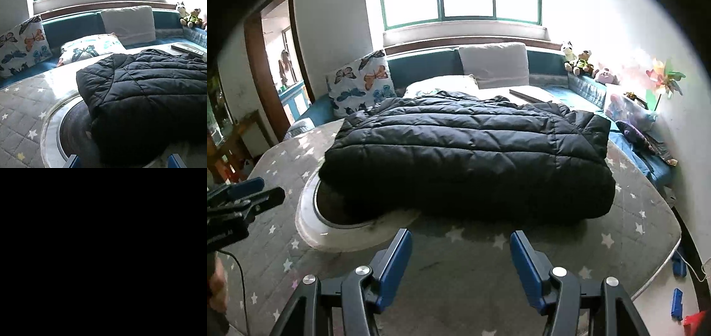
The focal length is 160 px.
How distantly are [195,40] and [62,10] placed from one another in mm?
1740

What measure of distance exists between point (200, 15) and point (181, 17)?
290 mm

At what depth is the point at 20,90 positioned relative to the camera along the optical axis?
435 millimetres

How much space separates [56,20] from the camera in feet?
5.204

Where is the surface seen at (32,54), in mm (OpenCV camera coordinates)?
(-739, -333, 1487)

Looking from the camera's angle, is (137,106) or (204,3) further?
(204,3)

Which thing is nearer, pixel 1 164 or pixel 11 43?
pixel 1 164

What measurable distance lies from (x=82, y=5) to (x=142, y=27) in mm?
852

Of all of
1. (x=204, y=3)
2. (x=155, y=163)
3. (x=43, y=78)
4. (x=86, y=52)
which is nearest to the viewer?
(x=155, y=163)

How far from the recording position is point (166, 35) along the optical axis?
187.6cm

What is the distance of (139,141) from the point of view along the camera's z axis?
22.0 centimetres

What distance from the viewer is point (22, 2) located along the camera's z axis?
1.446 meters

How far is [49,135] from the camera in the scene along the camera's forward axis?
27.4 cm

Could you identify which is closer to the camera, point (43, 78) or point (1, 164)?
point (1, 164)

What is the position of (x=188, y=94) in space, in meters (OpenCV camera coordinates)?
(0.141, 0.012, 0.230)

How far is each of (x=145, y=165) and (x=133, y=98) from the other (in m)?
0.107

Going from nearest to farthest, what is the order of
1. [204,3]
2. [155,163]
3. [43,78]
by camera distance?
[155,163] < [43,78] < [204,3]

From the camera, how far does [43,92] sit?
403 mm

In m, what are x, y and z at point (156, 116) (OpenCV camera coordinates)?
(0.077, 0.047, 0.214)

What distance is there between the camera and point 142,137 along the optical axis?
0.218m

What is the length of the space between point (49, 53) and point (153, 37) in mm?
1182

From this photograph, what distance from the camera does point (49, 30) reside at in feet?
5.151

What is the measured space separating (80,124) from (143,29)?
1.659 metres
